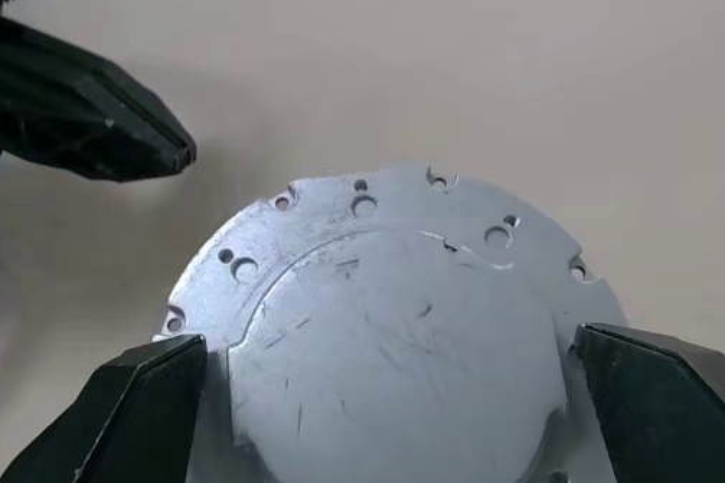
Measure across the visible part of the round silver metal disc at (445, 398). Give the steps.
Real size ≈ 6.5 cm
Endpoints: (203, 398), (588, 398)
Apparent size = 588 − 203 = 385 px
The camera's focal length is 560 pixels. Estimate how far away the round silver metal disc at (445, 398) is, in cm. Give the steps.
Depth = focal length × real size / apparent size = 560 × 6.5 / 385 = 9.5 cm
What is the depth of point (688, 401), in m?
0.07
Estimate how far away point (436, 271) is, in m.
0.10
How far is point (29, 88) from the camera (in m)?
0.13
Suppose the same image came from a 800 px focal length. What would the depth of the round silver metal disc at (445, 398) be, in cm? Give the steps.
Depth = focal length × real size / apparent size = 800 × 6.5 / 385 = 13.5 cm
